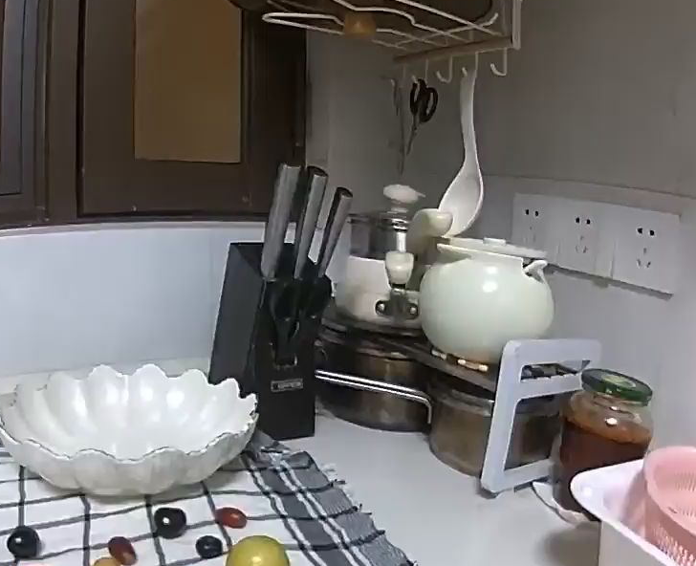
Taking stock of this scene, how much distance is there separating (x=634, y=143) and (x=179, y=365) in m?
0.684

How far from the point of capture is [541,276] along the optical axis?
64.1cm

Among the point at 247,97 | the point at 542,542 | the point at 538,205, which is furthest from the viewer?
the point at 247,97

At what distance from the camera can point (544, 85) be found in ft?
2.489

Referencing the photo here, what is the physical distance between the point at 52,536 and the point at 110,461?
0.085 m

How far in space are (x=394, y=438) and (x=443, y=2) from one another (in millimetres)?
549

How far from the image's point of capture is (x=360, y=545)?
0.468 m

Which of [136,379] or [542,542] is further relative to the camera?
[136,379]

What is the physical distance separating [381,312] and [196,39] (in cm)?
50.3

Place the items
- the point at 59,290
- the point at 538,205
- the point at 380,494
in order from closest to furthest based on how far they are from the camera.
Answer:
the point at 380,494 < the point at 59,290 < the point at 538,205

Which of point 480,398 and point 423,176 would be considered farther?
point 423,176

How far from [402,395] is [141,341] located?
0.359 meters

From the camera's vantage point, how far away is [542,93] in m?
0.763

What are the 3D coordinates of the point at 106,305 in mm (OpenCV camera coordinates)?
(-317, 22, 740)

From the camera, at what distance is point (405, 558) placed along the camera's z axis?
1.457 ft

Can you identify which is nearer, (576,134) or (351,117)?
(576,134)

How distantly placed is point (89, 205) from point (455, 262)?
496 millimetres

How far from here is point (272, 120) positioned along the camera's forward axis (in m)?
0.922

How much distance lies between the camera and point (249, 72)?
891 millimetres

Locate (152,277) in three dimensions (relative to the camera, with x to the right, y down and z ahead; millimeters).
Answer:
(-261, -12, 773)

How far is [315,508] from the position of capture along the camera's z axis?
530mm

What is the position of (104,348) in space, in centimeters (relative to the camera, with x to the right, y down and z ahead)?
(-32.5, 8.1, 74.4)

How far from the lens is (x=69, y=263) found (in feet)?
2.311
